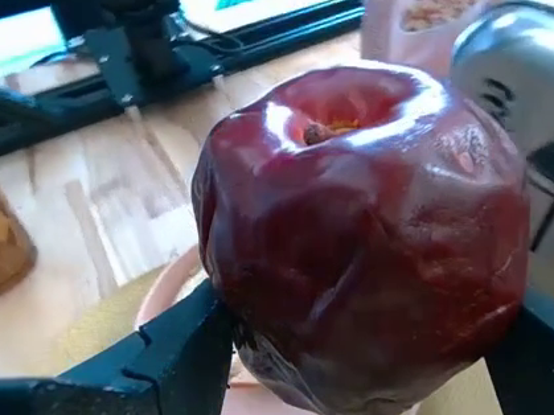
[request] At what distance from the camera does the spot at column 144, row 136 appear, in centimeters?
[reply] Maybe 48.6 cm.
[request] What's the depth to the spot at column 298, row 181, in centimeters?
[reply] It's about 6.5 cm away.
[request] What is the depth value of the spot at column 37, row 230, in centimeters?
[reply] The spot at column 37, row 230 sits about 40.4 cm away.
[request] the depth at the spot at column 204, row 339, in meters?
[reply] Depth: 0.080 m.
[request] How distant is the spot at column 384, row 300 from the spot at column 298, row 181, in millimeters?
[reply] Straight line: 23 mm.
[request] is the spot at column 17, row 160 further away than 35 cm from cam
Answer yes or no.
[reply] yes
